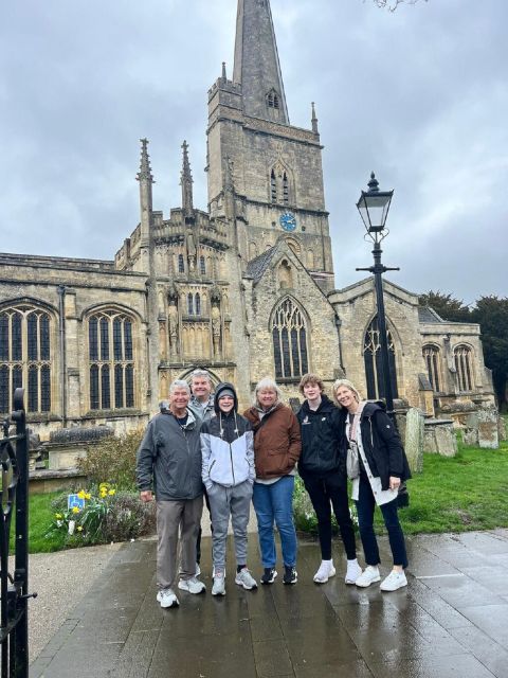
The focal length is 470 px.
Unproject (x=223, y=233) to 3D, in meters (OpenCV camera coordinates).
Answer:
(-1.59, -5.54, 24.92)

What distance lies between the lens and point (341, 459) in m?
4.89

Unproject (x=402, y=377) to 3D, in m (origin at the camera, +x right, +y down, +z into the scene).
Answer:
(8.83, 2.29, 28.12)

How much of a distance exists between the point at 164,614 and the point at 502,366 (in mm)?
46392

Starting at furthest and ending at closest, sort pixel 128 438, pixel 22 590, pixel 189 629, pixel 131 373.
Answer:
pixel 131 373, pixel 128 438, pixel 189 629, pixel 22 590

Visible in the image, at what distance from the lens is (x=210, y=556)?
5.96m

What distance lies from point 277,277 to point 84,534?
65.2ft

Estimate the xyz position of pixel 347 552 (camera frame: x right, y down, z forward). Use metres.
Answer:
(0.94, 2.15, 4.77)

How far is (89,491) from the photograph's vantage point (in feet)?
27.7

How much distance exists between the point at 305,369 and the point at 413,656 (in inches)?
881

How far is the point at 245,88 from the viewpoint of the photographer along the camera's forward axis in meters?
43.0

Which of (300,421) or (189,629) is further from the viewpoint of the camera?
(300,421)

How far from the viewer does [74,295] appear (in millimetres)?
20375

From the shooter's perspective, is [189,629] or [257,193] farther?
[257,193]

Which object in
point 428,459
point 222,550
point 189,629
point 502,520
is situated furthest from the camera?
point 428,459

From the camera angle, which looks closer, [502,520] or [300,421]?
[300,421]

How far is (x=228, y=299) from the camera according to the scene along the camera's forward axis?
24.1 m

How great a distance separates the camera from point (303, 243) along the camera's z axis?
131 ft

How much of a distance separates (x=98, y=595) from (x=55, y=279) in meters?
18.0

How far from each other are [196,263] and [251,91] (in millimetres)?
26776

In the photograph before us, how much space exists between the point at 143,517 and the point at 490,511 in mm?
5215

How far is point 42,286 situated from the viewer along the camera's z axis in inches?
786

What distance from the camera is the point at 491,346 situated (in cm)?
4400
